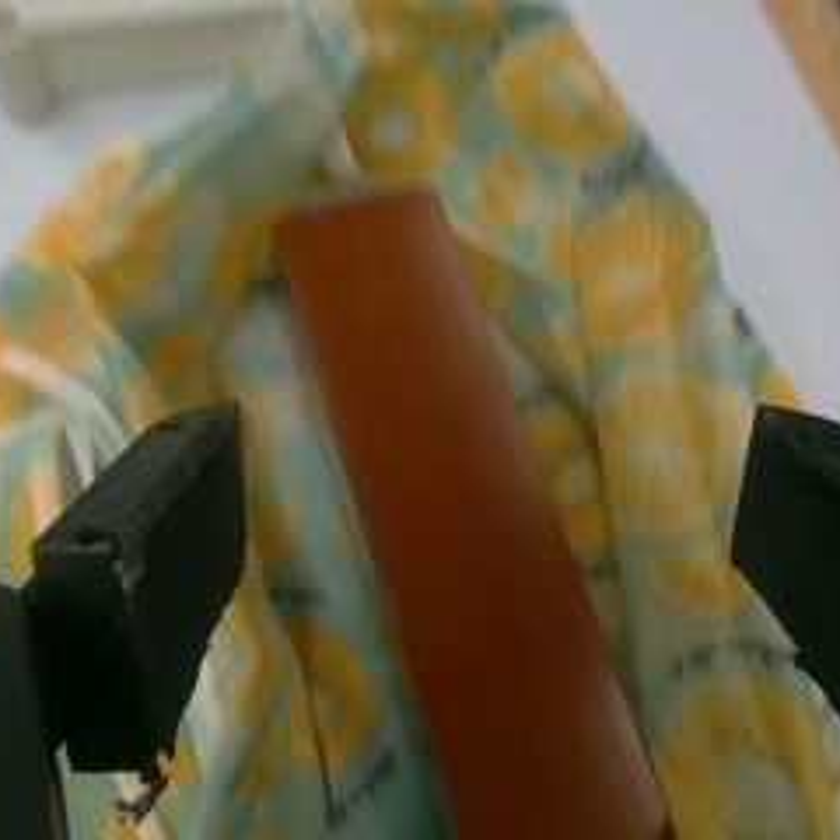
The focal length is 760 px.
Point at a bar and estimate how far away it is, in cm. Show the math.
Pixel: (463, 579)
Edge pixels: (380, 562), (549, 505)
Size in pixels = sqrt((549 - 380)**2 + (562 - 505)**2) = 178 px
True size ~ 4.5 cm
Distance = focal length * true size / size in pixels = 760 * 4.5 / 178 = 19.2 cm
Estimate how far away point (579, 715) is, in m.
0.178
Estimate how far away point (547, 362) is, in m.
0.248
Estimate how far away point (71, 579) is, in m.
0.066
